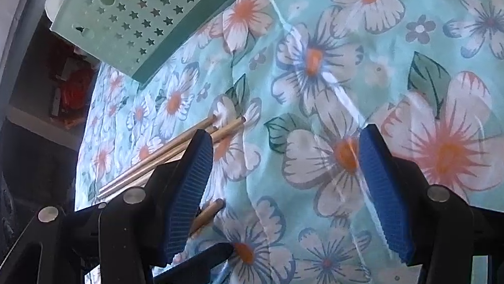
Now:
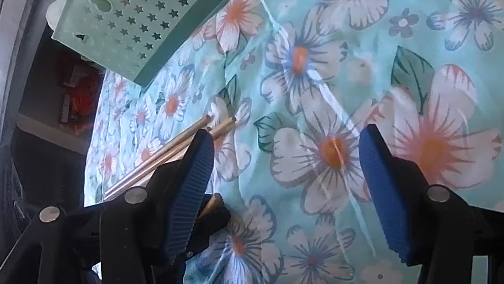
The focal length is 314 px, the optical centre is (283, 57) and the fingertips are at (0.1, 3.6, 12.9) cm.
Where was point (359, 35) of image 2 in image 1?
[375, 39]
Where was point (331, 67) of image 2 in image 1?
[347, 70]
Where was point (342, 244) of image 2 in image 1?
[358, 247]
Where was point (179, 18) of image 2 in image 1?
[184, 15]
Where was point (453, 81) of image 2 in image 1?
[469, 88]
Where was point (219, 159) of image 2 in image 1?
[227, 160]
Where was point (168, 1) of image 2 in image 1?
out of view
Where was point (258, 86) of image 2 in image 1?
[269, 86]
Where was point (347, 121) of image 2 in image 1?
[363, 124]
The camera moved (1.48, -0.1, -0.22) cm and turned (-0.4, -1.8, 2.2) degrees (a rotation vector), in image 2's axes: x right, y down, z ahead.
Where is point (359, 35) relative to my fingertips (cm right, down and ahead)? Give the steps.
Same point in image 1: (375, 39)
Lens distortion: small
With the camera's turn undone = (375, 39) rotated by (0.4, 1.8, -2.2) degrees = (385, 33)
Disparity in x = 385 - 359 = 26 px
Pixels from centre = 385 - 283 = 102 px
Depth = (focal length · move right - pixels from centre · move ahead) / disparity = (314 · 1.48 - 102 · (-0.22)) / 26 = (464.72 - (-22.44)) / 26 = 487.16 / 26 = 18.7 cm
Right of the camera ≈ 4.7 cm
Down from the camera ≈ -1.3 cm
Offset = (right, down, depth) - fingertips = (4.7, -1.3, 18.7) - (0.1, 3.6, 12.9) = (4.6, -4.9, 5.8) cm
Between the fingers? no
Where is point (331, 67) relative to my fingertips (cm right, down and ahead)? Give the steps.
Same point in image 1: (347, 70)
Lens distortion: small
With the camera's turn undone = (347, 70) rotated by (0.4, 1.8, -2.2) degrees = (358, 65)
Disparity in x = 358 - 331 = 27 px
Pixels from centre = 358 - 283 = 75 px
Depth = (focal length · move right - pixels from centre · move ahead) / disparity = (314 · 1.48 - 75 · (-0.22)) / 27 = (464.72 - (-16.5)) / 27 = 481.22 / 27 = 17.8 cm
Right of the camera = (x - centre x) · depth / focal length = (331 - 283) · 17.8 / 314 = 2.7 cm
Down from the camera = (y - centre y) · depth / focal length = (67 - 57) · 17.8 / 314 = 0.6 cm
Offset = (right, down, depth) - fingertips = (2.7, 0.6, 17.8) - (0.1, 3.6, 12.9) = (2.6, -3.0, 4.9) cm
Between the fingers? no
